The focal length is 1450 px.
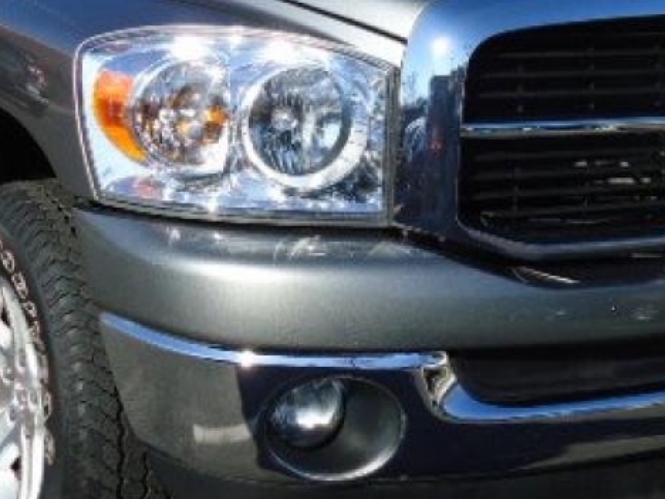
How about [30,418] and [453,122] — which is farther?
[30,418]

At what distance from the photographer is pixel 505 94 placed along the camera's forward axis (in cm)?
239

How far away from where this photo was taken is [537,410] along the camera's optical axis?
2.38 m

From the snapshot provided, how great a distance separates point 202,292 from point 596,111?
75 cm

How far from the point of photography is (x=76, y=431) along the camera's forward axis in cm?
253

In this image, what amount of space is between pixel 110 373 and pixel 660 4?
1.13m

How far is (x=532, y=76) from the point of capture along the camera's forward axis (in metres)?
2.41

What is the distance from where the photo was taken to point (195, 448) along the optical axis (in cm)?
237

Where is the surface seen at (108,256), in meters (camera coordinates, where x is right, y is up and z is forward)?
(-0.37, -0.01, 2.41)

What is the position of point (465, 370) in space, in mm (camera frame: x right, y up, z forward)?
(212, -192, 2337)

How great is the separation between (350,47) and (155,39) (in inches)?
13.6

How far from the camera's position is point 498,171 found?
2409 mm

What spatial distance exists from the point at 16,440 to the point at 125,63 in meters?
0.87

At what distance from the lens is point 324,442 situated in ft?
7.73

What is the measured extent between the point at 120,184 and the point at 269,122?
0.28m

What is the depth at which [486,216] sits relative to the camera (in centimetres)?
241

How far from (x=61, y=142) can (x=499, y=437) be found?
36.0 inches

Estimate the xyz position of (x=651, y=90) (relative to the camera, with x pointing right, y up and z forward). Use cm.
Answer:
(55, 28, 250)

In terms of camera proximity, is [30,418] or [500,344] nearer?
[500,344]

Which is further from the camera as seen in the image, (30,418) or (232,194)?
(30,418)

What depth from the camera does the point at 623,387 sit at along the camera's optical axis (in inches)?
96.2
